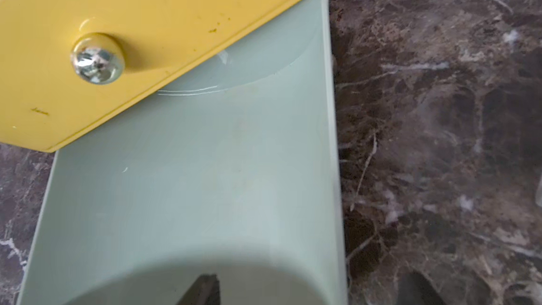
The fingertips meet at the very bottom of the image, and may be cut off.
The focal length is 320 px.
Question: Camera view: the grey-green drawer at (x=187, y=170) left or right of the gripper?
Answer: left

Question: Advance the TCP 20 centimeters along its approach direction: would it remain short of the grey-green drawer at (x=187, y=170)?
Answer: no

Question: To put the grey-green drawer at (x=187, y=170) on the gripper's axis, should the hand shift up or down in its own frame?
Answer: down

